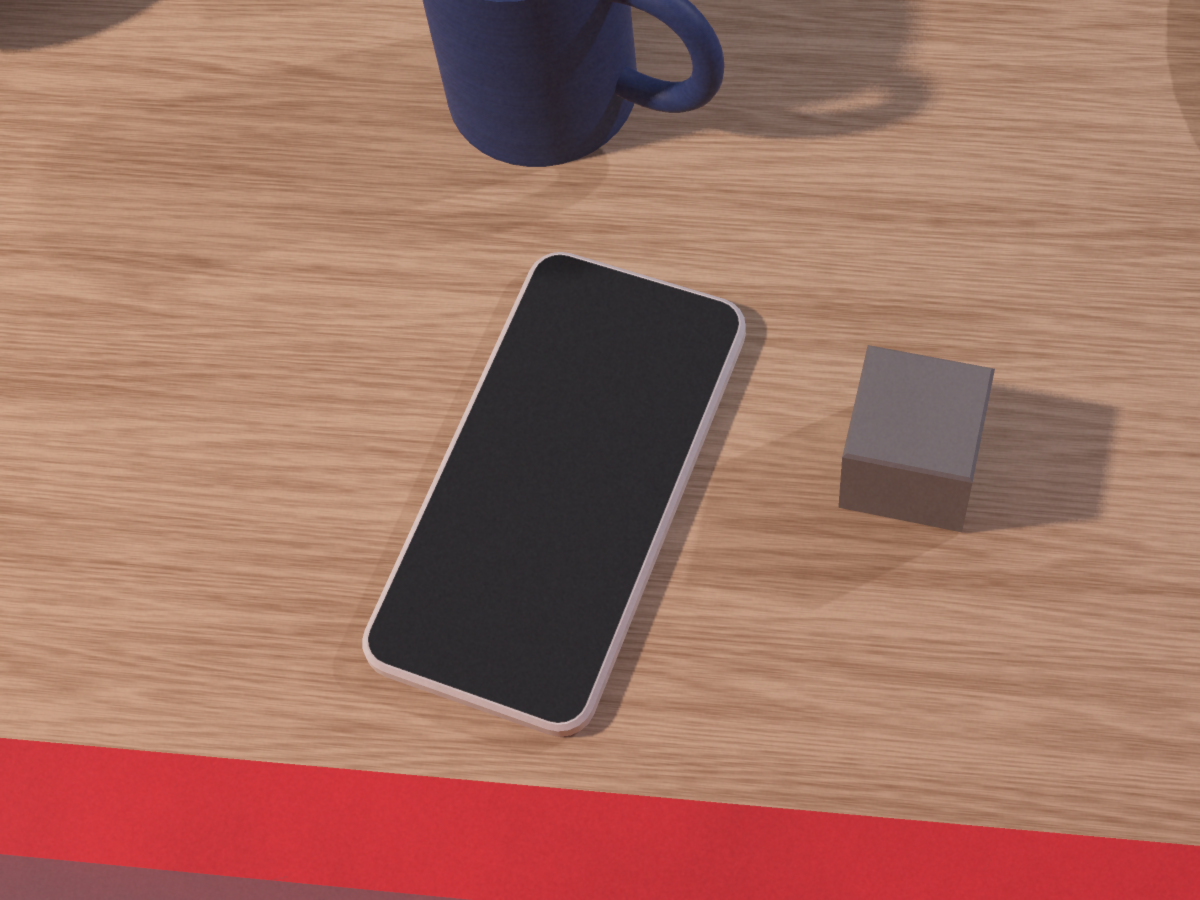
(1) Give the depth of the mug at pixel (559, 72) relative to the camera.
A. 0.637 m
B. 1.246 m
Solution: A.
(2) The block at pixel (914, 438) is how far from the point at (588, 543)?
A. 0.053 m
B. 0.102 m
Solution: B.
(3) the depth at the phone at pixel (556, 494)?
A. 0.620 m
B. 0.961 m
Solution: A.
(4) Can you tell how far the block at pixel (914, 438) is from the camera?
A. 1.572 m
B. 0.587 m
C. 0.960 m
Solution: B.
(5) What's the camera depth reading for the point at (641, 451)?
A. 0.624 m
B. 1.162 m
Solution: A.
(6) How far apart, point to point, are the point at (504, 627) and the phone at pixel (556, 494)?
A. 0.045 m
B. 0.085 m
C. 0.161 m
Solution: A.
